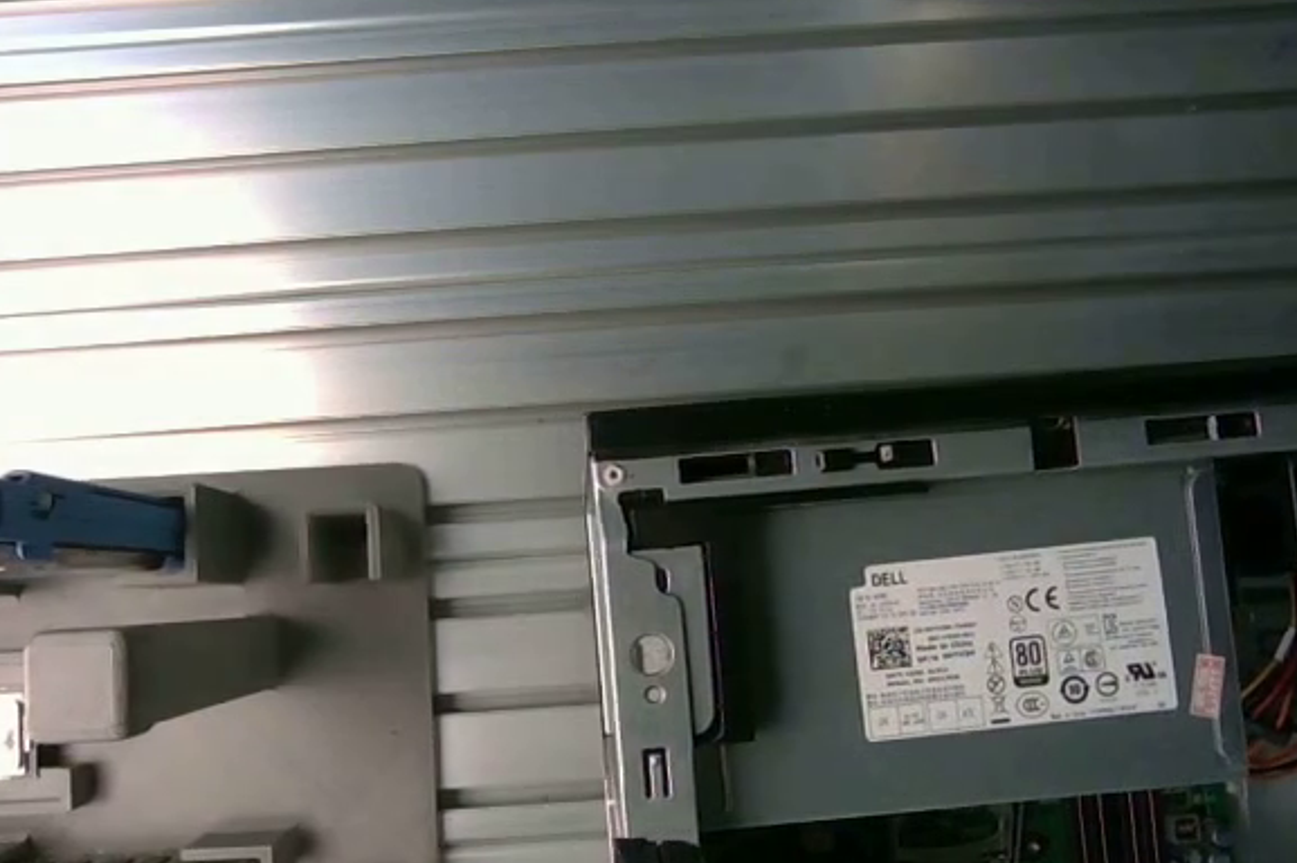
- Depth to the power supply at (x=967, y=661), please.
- 21.6 centimetres
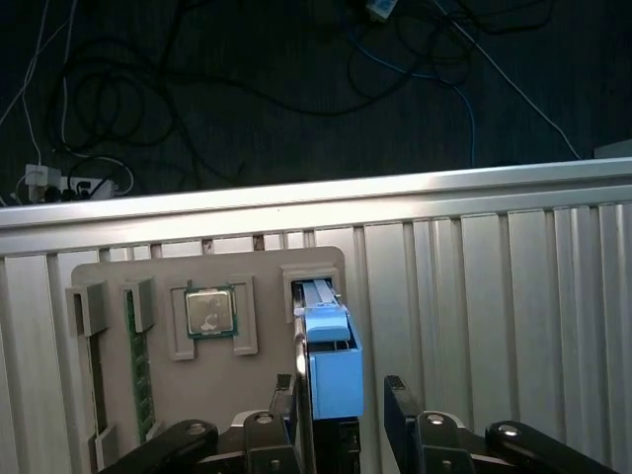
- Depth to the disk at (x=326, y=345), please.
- 15.4 centimetres
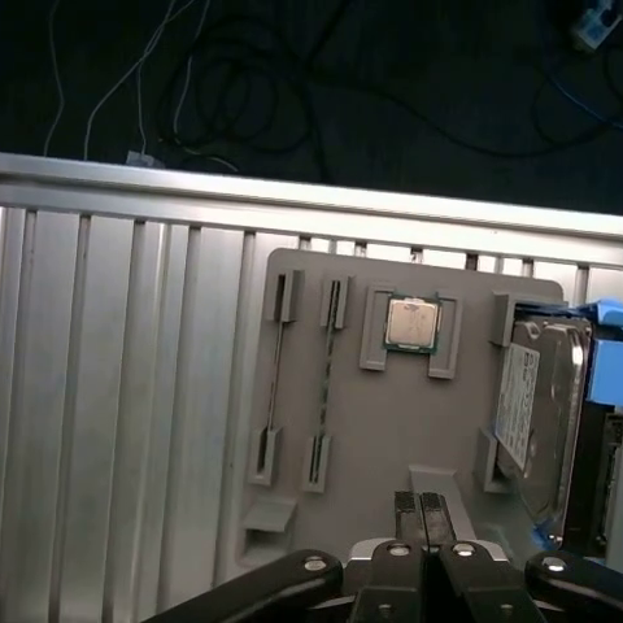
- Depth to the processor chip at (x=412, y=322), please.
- 34.5 centimetres
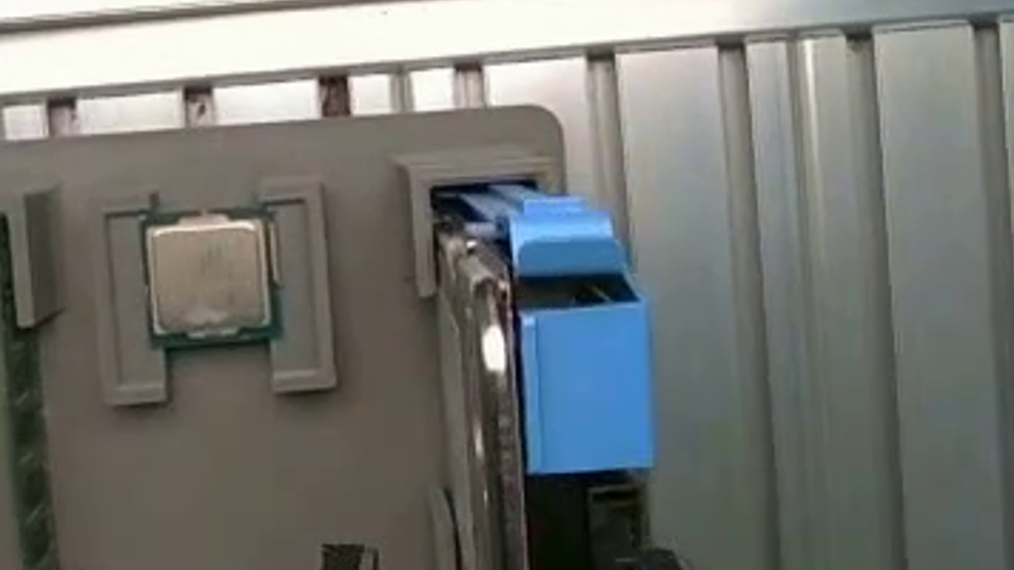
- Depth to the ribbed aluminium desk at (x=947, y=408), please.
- 34.6 centimetres
